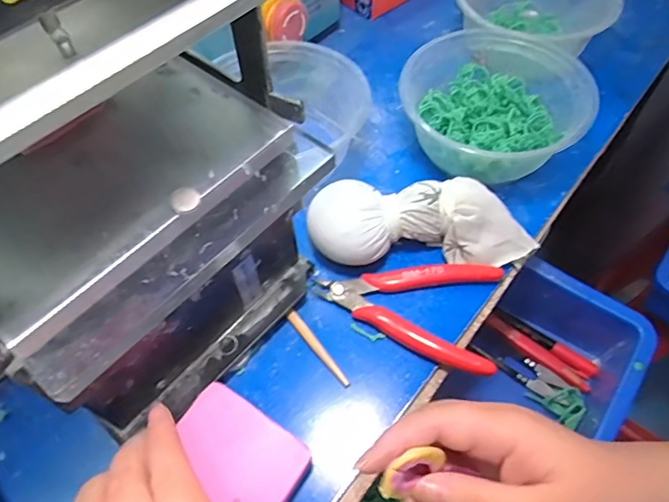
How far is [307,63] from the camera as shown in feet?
1.321

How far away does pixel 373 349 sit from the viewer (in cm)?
31.7

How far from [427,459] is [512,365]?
0.243 meters

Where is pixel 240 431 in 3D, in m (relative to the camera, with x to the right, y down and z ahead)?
(-0.052, 0.099, 0.271)

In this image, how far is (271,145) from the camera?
0.210 meters

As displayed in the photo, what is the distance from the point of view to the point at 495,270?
0.333 meters

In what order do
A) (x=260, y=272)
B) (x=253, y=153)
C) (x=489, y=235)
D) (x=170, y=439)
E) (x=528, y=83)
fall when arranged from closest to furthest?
(x=253, y=153), (x=170, y=439), (x=260, y=272), (x=489, y=235), (x=528, y=83)

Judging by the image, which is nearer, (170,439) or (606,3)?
(170,439)

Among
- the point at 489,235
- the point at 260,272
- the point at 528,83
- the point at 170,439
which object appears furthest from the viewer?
the point at 528,83

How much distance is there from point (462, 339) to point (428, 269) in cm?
5.1

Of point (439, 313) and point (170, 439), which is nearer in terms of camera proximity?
point (170, 439)

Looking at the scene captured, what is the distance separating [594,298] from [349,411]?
233mm

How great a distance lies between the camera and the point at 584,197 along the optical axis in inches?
36.67

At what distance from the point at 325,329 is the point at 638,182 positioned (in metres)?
0.730

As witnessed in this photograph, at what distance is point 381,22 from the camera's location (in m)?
0.507

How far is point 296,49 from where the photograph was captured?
39.8cm

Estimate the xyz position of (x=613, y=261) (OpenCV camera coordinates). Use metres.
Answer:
(0.555, 0.021, 0.984)

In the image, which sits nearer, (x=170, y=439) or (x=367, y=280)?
(x=170, y=439)

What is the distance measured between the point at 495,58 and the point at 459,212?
0.162 meters

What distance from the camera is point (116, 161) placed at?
0.696 feet

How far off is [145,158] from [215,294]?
93 millimetres

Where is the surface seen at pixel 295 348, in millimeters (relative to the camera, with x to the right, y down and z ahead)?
(-25, 62, 318)

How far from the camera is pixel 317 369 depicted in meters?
0.309
